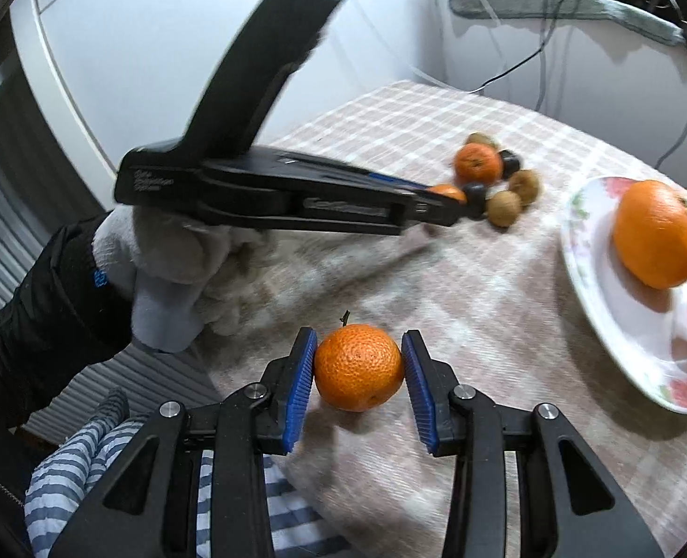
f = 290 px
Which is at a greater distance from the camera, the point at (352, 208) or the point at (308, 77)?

point at (308, 77)

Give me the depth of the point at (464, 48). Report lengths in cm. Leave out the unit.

39

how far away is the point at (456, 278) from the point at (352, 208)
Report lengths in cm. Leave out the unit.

9

